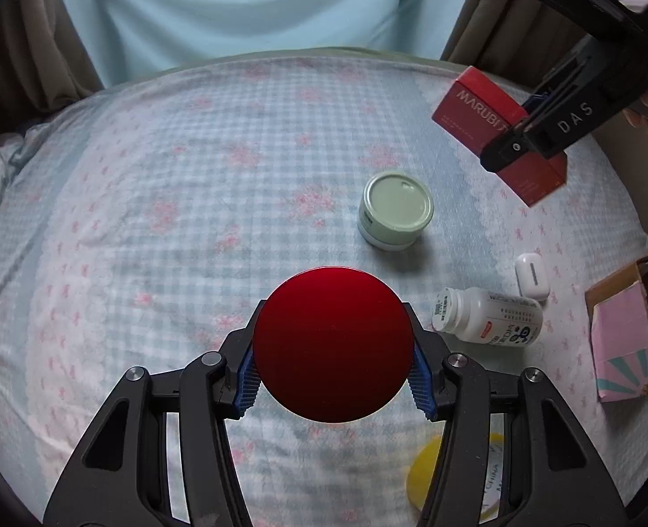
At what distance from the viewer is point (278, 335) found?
0.293ft

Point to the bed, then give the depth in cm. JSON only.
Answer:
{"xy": [159, 189], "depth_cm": 27.7}

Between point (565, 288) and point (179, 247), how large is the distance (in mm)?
474

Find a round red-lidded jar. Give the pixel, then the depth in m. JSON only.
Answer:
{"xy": [333, 344], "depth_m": 0.088}

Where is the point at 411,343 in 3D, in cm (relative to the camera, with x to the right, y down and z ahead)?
(3.0, 2.8, 8.8)

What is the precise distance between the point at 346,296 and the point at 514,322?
0.638 feet

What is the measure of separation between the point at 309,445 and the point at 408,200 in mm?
221

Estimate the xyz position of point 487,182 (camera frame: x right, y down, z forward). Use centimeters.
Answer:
(23.0, -11.4, 32.4)

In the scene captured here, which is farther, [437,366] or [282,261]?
[282,261]

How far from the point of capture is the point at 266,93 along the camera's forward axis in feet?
1.17

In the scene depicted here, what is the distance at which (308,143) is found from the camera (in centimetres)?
31.1

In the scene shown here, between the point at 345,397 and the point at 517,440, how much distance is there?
59mm

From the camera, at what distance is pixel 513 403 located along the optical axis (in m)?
0.06

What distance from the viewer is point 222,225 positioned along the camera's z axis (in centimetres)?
25.7

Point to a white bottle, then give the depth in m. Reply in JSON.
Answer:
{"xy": [491, 318], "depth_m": 0.192}

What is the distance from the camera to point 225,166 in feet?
0.95

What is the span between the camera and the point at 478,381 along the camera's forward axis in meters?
0.07

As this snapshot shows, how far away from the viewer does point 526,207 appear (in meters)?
0.32

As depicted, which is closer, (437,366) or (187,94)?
(437,366)

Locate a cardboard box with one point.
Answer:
(637, 327)

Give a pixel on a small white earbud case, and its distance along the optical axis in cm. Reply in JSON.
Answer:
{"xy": [531, 276], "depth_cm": 24.7}

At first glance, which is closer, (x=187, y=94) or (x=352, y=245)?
(x=352, y=245)

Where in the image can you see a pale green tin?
(395, 211)
